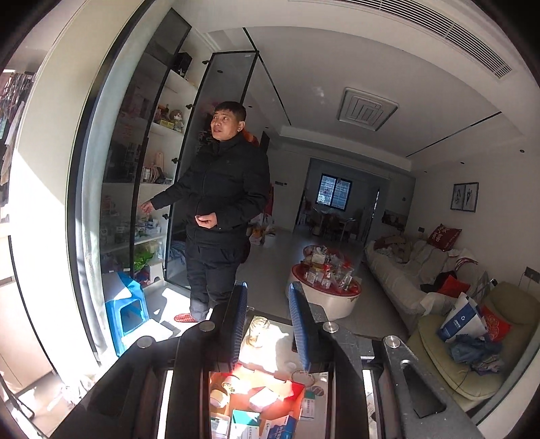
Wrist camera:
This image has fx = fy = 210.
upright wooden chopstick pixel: not found
the black jacket distance to camera: 1.0 m
nearer to lens (the red carton @ column 239, row 401 / the spot at column 158, row 169): the red carton @ column 239, row 401
